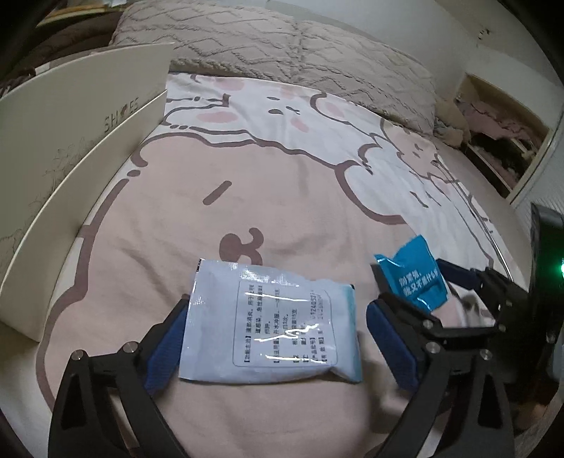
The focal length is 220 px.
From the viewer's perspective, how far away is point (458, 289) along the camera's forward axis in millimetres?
166

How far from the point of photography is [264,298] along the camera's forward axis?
0.354 feet

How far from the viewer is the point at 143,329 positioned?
8.6cm

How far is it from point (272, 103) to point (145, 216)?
1.022 feet

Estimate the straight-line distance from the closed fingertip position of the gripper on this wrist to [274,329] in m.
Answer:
0.032

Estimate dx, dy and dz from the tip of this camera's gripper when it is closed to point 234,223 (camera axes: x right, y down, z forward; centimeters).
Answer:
(-3.1, -4.8, 1.7)

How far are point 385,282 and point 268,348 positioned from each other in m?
0.102

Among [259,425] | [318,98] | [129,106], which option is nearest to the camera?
[259,425]

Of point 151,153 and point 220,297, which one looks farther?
point 151,153

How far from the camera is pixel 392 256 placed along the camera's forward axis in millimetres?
165

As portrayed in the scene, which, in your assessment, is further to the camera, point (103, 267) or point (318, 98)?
point (318, 98)

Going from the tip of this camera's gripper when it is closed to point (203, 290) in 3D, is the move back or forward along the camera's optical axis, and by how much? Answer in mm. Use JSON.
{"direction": "back", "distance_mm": 25}

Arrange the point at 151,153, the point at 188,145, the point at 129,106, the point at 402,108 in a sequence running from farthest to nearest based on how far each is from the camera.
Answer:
the point at 402,108 → the point at 188,145 → the point at 151,153 → the point at 129,106

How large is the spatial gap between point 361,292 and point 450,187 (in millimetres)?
439

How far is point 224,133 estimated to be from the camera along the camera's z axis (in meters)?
0.230

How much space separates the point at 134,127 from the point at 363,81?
757 millimetres

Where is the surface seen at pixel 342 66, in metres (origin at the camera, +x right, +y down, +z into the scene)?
(0.218, -0.611, 0.545)

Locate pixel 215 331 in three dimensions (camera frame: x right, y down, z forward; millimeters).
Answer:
(-31, 42, 94)

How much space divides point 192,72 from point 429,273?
69.5cm

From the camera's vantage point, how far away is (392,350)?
76 millimetres

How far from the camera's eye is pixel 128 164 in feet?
0.528

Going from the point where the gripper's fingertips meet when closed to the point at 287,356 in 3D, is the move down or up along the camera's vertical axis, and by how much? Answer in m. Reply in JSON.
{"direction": "down", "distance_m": 0.019}

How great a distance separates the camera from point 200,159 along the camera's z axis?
18.6cm

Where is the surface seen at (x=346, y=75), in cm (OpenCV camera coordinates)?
(23.0, -57.2, 55.8)

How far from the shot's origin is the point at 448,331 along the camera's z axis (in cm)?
6.8

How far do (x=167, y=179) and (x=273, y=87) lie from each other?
34.3 centimetres
